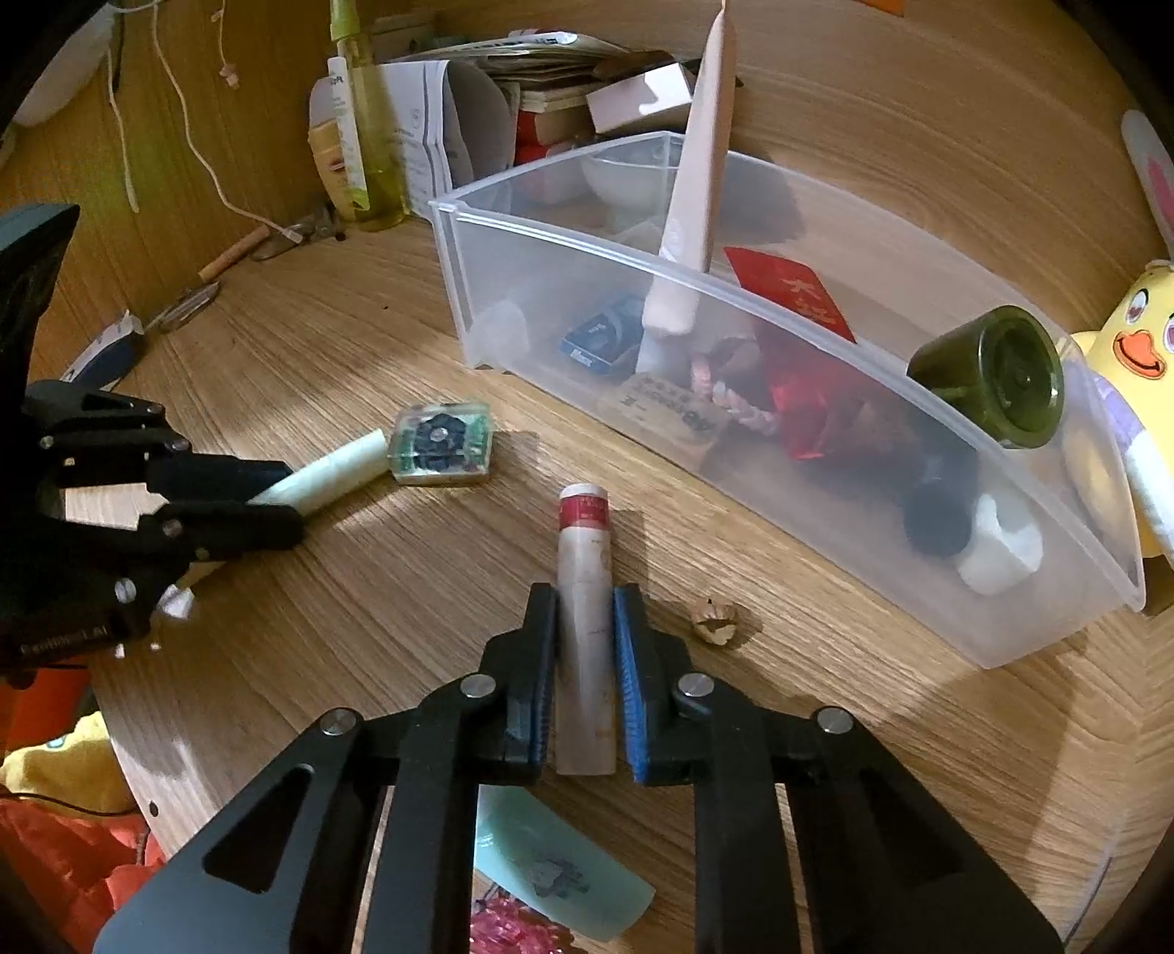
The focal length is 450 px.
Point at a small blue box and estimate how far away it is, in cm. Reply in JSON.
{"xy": [601, 343], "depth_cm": 13.6}
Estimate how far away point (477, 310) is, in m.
0.163
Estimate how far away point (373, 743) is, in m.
0.066
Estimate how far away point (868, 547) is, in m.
0.118
